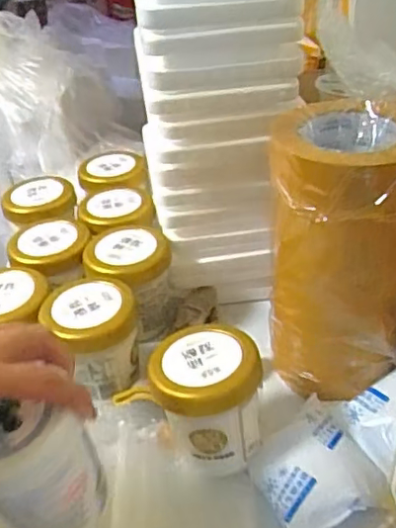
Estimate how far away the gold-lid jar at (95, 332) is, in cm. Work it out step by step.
Edges: (95, 278), (95, 399)
Real size ≈ 11.7 cm
Apparent size = 399 - 278 = 121 px
Focal length ≈ 580 px
Distance = focal length · real size / apparent size = 580 · 11.7 / 121 = 56.1 cm
